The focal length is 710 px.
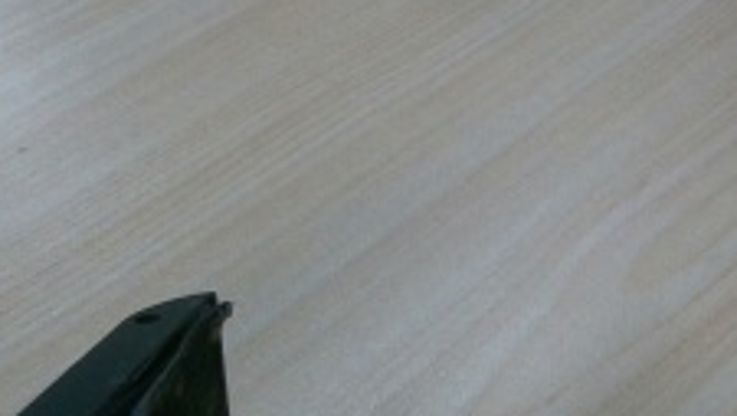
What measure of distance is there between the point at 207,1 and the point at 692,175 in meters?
0.13

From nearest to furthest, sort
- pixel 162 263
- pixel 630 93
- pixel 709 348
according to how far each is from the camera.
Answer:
pixel 709 348
pixel 162 263
pixel 630 93

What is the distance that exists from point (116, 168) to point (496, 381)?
9.8 cm

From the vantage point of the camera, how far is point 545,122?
0.560 feet

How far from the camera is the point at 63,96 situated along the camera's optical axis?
0.18 m

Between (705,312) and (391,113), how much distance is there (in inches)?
3.36

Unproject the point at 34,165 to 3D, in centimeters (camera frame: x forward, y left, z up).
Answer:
(17.1, 7.5, 0.9)

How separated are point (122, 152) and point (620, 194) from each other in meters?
0.12

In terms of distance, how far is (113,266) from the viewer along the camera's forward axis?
0.504ft

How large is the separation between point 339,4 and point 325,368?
106 millimetres

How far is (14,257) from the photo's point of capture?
156mm

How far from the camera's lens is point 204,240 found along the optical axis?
0.16m

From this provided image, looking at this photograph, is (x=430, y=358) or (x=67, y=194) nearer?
(x=430, y=358)

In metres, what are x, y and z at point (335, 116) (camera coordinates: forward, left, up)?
(0.176, 0.007, 0.022)

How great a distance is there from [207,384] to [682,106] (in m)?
0.14

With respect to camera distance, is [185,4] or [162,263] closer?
[162,263]

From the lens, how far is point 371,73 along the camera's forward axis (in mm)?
184

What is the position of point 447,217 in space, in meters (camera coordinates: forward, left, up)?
(0.156, -0.018, -0.002)

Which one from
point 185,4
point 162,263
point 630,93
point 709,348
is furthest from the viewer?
point 185,4

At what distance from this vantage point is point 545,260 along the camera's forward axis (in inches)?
5.82

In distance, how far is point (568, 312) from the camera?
14.0cm

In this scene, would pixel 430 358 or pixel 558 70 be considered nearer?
pixel 430 358

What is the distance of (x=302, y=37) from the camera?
193 mm
